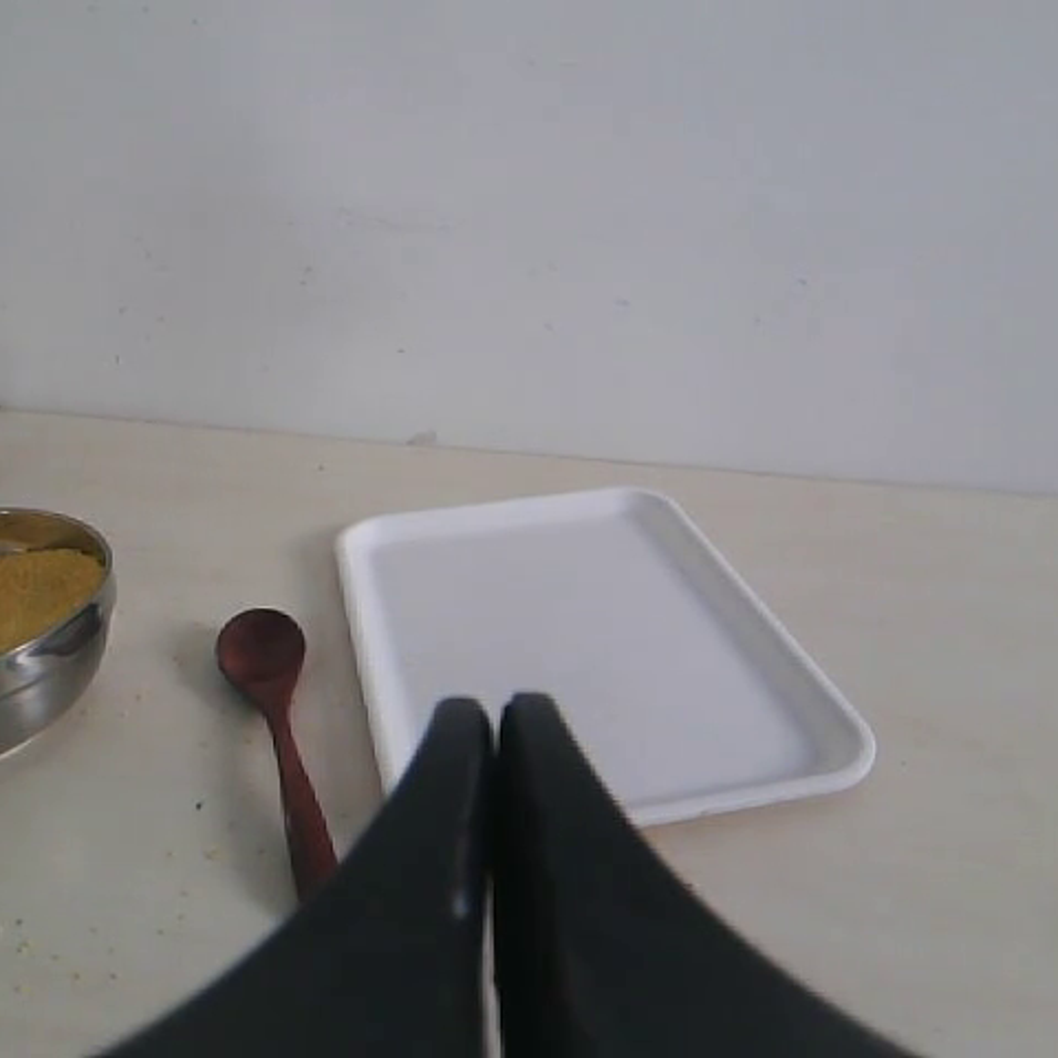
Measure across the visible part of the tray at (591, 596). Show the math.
Physical span ≈ 20.1 cm
Edge pixels: (363, 688), (790, 637)
Span in the image = √((790 - 363)² + (688 - 637)²) = 430 px
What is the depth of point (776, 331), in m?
0.652
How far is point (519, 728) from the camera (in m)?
0.106
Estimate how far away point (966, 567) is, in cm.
59.3
